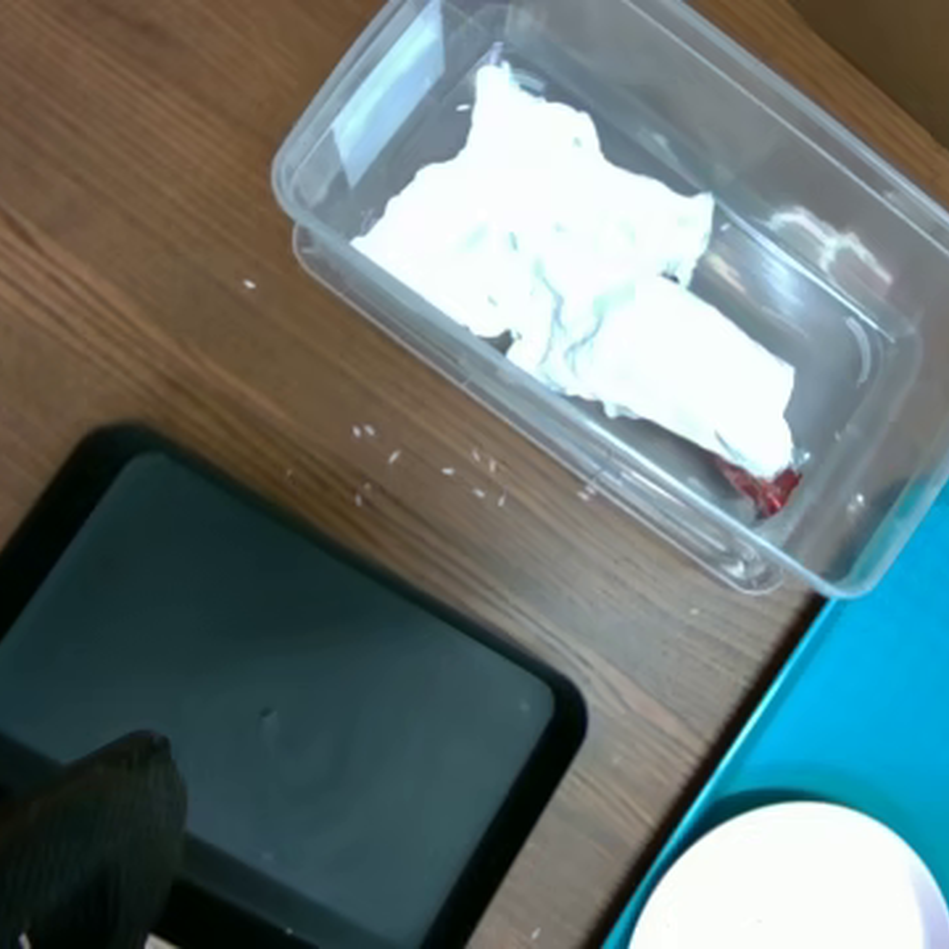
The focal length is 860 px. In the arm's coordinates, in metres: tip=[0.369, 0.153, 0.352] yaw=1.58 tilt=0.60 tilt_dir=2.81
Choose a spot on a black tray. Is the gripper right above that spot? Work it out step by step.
Black tray: pixel (167, 615)
Spot straight below the gripper: (442, 609)
Error right in the image ≈ -0.131 m
Error up in the image ≈ -0.003 m
Image right, in the arm's axes = (cos(yaw), sin(yaw)) = (cos(1.58), sin(1.58)) = (-0.009, 1.000)
Image up, in the arm's axes = (-sin(yaw), cos(yaw)) = (-1.000, -0.009)
Move = error right × image right + error up × image up = -0.131 × (-0.009, 1.000) + (-0.003) × (-1.000, -0.009) = (0.004, -0.131) m
Target = tip + move = (0.369, 0.153) + (0.004, -0.131) = (0.373, 0.022) m
Length of the move = √(0.004² + (-0.131)²) = 0.131 m
Lined up (within 0.02 m)? 0.131 ≥ 0.02, so no
